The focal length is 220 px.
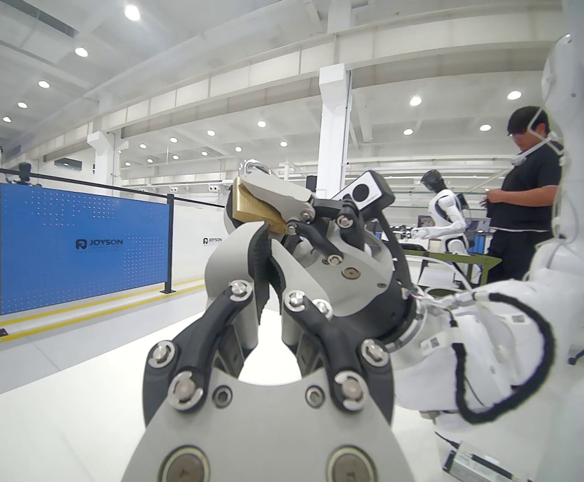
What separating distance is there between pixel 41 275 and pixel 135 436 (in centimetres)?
190.3

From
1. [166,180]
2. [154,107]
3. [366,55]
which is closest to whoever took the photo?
[366,55]

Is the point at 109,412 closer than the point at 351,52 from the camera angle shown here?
Yes

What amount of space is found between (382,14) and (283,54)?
1.616 metres

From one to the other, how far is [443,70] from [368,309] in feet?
14.707

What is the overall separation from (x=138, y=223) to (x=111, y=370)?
191.0 centimetres

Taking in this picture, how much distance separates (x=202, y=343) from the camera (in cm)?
7.5

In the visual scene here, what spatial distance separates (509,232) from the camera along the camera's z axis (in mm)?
1282

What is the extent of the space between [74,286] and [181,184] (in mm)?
5923

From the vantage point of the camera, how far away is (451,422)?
190 mm

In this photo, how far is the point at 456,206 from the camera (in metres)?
1.774

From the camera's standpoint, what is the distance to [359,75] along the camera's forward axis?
3.322 metres

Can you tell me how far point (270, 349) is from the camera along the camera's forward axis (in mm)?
481

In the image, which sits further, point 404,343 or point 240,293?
point 404,343

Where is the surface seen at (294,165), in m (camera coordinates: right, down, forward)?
(0.517, -2.172, 6.007)

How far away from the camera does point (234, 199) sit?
6.40 inches

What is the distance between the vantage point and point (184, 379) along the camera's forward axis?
2.49 inches

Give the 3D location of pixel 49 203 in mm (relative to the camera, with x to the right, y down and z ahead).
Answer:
(-1606, -285, 1434)

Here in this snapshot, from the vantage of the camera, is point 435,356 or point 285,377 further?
point 285,377

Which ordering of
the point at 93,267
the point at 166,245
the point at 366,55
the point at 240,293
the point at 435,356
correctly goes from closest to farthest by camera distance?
the point at 240,293 → the point at 435,356 → the point at 93,267 → the point at 166,245 → the point at 366,55

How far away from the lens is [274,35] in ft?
12.319

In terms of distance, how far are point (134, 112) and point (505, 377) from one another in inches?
259.18

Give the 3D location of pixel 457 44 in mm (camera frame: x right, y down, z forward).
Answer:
(2161, -2372, 2317)
